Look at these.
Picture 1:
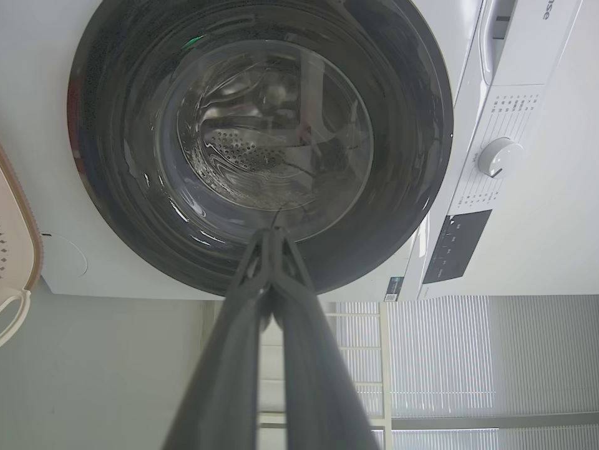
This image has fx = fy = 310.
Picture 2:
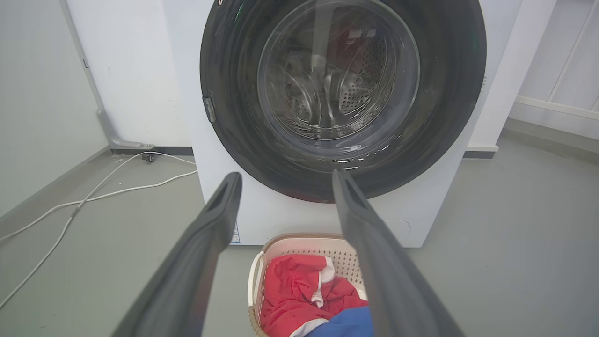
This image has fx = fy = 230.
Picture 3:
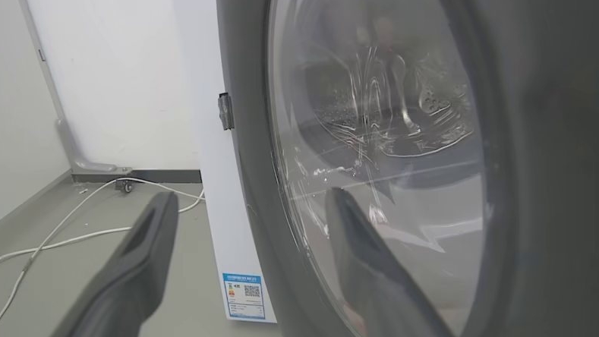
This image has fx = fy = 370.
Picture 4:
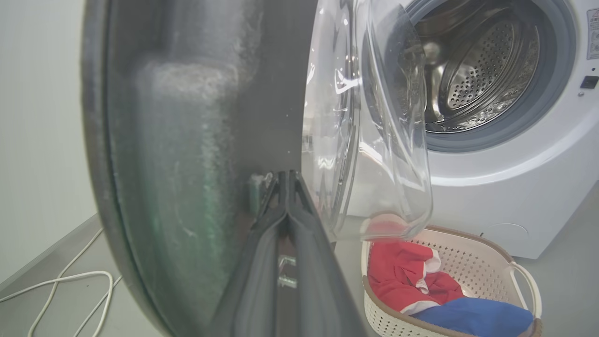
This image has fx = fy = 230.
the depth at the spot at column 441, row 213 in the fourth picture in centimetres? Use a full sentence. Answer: The spot at column 441, row 213 in the fourth picture appears at a camera distance of 58.5 centimetres.
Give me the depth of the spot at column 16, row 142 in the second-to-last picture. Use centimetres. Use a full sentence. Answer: The z-distance from the camera to the spot at column 16, row 142 in the second-to-last picture is 100.4 centimetres.
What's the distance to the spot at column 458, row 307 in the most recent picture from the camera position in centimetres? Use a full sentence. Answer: The picture puts the spot at column 458, row 307 in the most recent picture at a depth of 37.7 centimetres.
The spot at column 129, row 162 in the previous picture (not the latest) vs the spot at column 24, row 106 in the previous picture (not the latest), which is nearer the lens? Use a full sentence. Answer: From the camera's viewpoint, the closer of the spot at column 129, row 162 in the previous picture (not the latest) and the spot at column 24, row 106 in the previous picture (not the latest) is the spot at column 24, row 106 in the previous picture (not the latest).
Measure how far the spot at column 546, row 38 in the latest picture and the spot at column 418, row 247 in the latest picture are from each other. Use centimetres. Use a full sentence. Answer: Measured in 3D, the distance from the spot at column 546, row 38 in the latest picture to the spot at column 418, row 247 in the latest picture is 47.9 centimetres.
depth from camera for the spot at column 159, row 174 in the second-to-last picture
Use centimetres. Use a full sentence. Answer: Seen from the camera, the spot at column 159, row 174 in the second-to-last picture lies at a depth of 126.3 centimetres.
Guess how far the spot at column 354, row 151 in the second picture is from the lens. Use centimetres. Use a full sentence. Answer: The spot at column 354, row 151 in the second picture has a depth from the camera of 51.9 centimetres.
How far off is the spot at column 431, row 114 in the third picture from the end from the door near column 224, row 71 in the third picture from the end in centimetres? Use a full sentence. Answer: The real-world distance between the door near column 224, row 71 in the third picture from the end and the spot at column 431, row 114 in the third picture from the end is approximately 38.8 centimetres.
